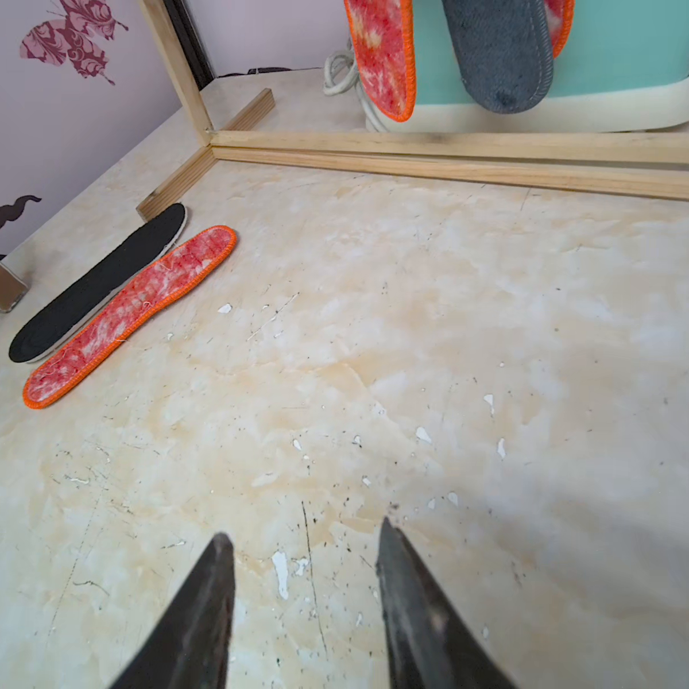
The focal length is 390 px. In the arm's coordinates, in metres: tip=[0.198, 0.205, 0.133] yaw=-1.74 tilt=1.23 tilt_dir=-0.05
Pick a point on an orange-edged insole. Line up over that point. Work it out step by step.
Orange-edged insole: pixel (175, 274)
Going straight down, the gripper lands at: (386, 628)
Gap right in the image ≈ -0.172 m
Gap up in the image ≈ 0.275 m
Image right, in the arm's axes = (cos(yaw), sin(yaw)) = (cos(-1.74), sin(-1.74)) = (-0.168, -0.986)
Image up, in the arm's axes = (-sin(yaw), cos(yaw)) = (0.986, -0.168)
Move = gap right × image right + gap up × image up = -0.172 × (-0.168, -0.986) + 0.275 × (0.986, -0.168) = (0.300, 0.123) m
Target = tip + move = (0.198, 0.205) + (0.300, 0.123) = (0.498, 0.328) m
Distance to move = √(0.300² + 0.123²) = 0.324 m
Lined up before the move (within 0.02 m)? 0.324 ≥ 0.02, so no
